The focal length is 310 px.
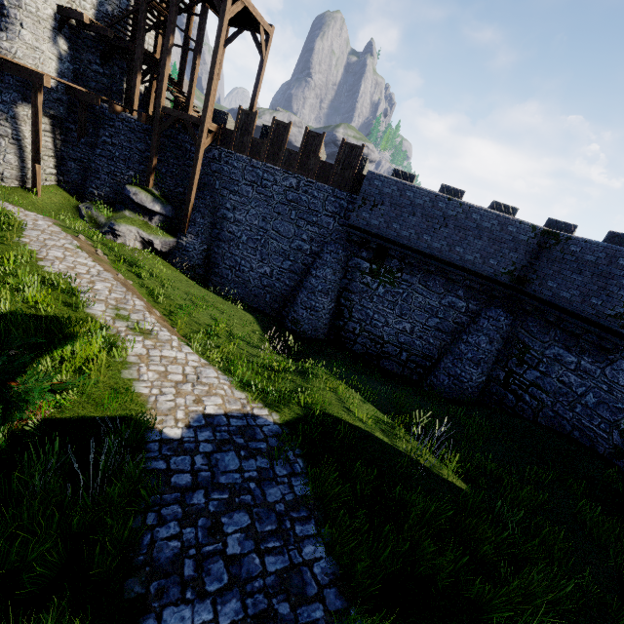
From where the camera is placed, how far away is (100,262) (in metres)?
12.2

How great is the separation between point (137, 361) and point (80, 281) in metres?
4.05

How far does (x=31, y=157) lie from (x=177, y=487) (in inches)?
802

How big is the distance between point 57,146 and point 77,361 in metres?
18.9

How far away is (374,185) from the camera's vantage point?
14680mm

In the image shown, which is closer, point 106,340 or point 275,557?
point 275,557

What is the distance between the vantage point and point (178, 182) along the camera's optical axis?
729 inches

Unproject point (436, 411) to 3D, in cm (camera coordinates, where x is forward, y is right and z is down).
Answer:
(1192, 475, 382)

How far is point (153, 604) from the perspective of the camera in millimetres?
3684

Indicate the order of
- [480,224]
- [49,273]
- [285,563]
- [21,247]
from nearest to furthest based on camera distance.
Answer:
[285,563], [49,273], [21,247], [480,224]

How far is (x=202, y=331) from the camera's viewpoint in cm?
1074

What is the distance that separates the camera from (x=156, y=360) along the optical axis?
7.68 m

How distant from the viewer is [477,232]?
44.9 feet

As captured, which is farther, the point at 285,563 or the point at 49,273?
the point at 49,273

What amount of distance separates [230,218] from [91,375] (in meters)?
13.8

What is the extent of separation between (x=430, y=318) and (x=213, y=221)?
528 inches

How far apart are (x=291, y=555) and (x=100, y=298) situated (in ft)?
28.0

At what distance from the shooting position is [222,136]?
17109 millimetres

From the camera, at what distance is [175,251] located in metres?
18.3

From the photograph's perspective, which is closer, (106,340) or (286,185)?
(106,340)

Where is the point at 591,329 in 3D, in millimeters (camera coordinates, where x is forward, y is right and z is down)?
(11305, 10121, 618)

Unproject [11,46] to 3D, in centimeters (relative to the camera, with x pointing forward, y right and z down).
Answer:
(1585, -1528, -1350)

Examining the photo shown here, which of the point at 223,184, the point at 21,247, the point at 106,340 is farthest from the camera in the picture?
the point at 223,184
